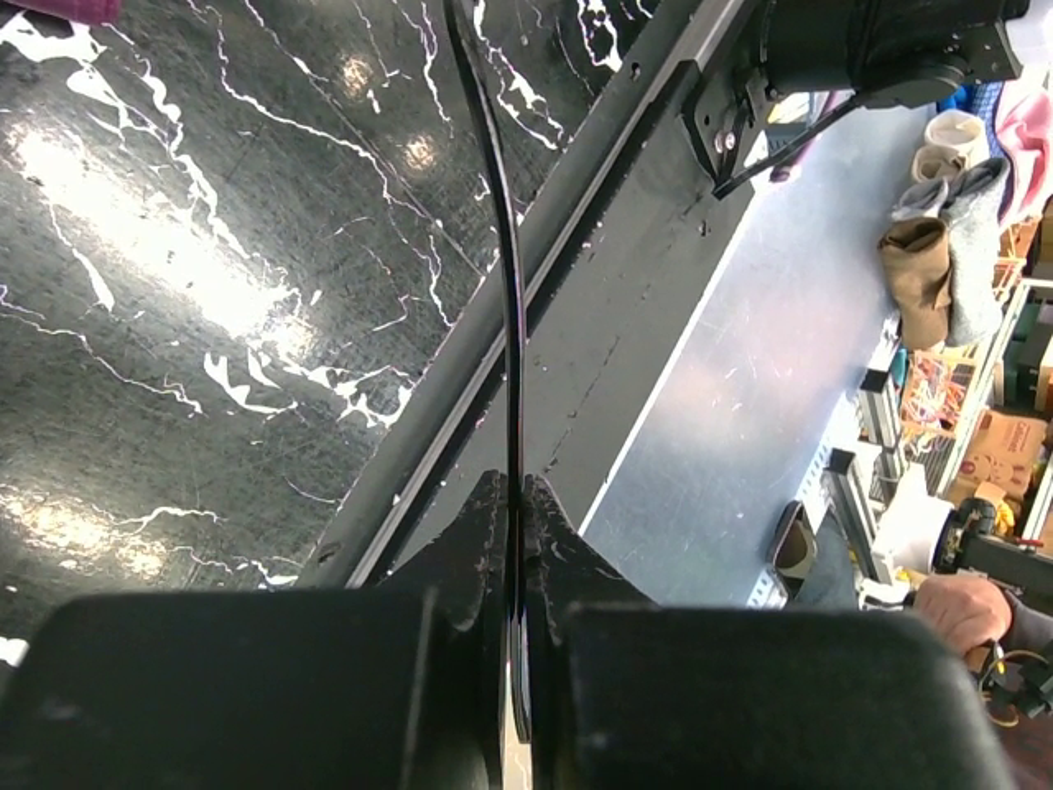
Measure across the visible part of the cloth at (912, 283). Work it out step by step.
Actual span ≈ 6.6 cm
Edge pixels: (889, 285), (948, 282)
Span in the image = √((948 - 889)² + (285 - 282)²) = 59 px
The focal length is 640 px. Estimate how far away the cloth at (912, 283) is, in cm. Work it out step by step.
Distance from the camera = focal length · actual span / span in the image = 640 · 6.6 / 59 = 71.6 cm
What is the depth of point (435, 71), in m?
0.26
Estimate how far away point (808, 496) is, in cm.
71.6
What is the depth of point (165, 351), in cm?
21.2
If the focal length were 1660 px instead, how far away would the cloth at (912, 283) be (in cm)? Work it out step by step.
Distance from the camera = focal length · actual span / span in the image = 1660 · 6.6 / 59 = 185.7 cm
